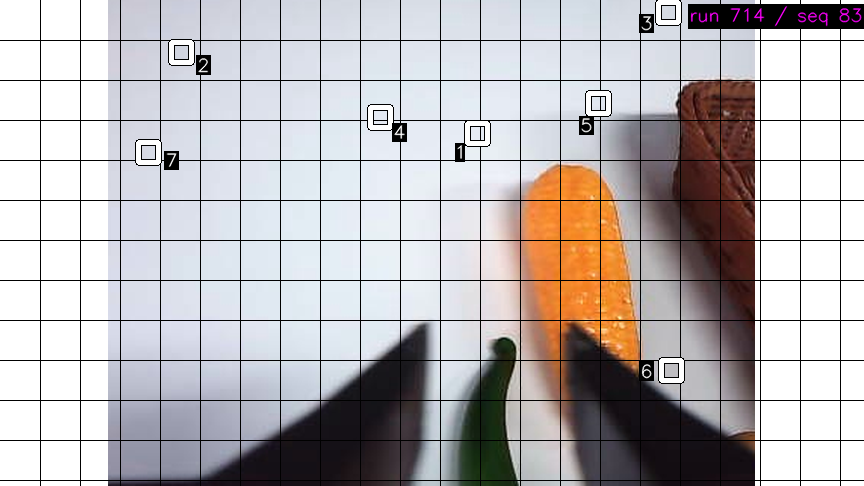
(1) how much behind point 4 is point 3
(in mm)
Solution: 171
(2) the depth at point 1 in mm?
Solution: 403
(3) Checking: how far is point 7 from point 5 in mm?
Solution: 282
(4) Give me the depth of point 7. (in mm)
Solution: 323
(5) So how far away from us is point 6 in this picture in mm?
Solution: 361
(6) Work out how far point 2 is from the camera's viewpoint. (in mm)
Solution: 358
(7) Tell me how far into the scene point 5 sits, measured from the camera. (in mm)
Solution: 458
